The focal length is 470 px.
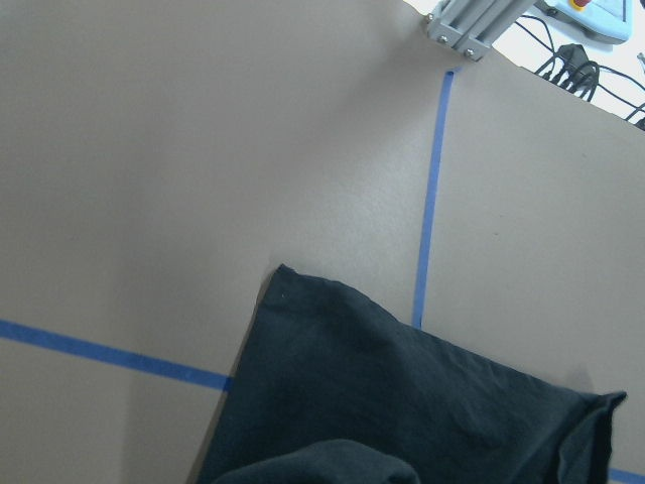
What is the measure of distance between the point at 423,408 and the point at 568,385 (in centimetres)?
16.5

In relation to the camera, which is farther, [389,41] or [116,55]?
[389,41]

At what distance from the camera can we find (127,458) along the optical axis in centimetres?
28.7

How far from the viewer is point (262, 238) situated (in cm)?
36.0

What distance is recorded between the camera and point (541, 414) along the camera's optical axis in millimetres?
383

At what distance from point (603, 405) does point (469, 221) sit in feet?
0.639

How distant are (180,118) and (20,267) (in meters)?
0.155

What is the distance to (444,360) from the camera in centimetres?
36.5

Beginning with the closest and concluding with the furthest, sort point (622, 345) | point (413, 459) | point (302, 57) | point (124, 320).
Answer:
point (124, 320) → point (413, 459) → point (302, 57) → point (622, 345)

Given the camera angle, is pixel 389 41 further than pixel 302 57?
Yes

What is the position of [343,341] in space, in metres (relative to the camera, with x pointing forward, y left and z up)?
(0.344, -0.015, -0.071)

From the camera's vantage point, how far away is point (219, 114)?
0.377 metres

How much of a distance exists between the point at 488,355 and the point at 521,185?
18.1cm

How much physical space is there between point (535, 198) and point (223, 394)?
357mm

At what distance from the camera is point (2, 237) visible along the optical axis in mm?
298

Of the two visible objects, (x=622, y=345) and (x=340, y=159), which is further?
(x=622, y=345)

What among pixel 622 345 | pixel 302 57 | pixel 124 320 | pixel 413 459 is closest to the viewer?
pixel 124 320

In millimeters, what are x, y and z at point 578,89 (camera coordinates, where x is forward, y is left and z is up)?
(704, -386, 234)

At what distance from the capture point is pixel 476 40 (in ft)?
1.558

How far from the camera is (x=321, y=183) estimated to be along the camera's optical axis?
0.393 m

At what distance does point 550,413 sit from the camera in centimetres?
38.7

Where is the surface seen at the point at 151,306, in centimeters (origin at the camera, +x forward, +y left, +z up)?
(31.8, 11.6, -4.2)

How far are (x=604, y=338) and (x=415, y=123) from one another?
277mm
